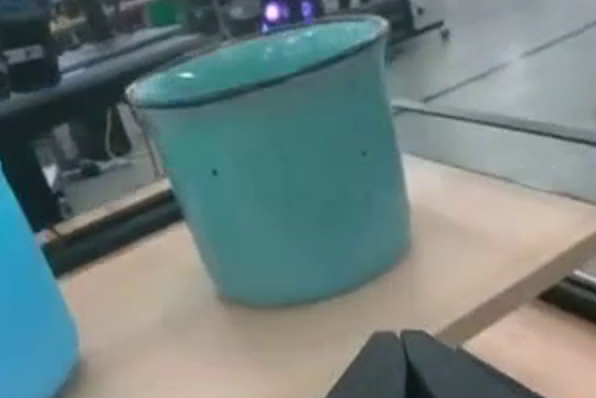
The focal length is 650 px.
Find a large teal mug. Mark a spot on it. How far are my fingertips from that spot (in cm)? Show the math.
Where the fingertips would meet: at (393, 355), depth: about 10.9 cm
Large teal mug: at (263, 111), depth: about 22.9 cm
Ahead = object depth - fingertip depth = 22.9 - 10.9 = 12.0 cm
Right of the fingertips: about -3.4 cm
Down from the fingertips: about -6.6 cm
Distance = sqrt(ahead^2 + right^2 + down^2) = sqrt(12.0^2 + (-3.4)^2 + (-6.6)^2) = 14.1 cm
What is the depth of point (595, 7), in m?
4.132
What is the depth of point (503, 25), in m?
4.367
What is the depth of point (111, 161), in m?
3.592
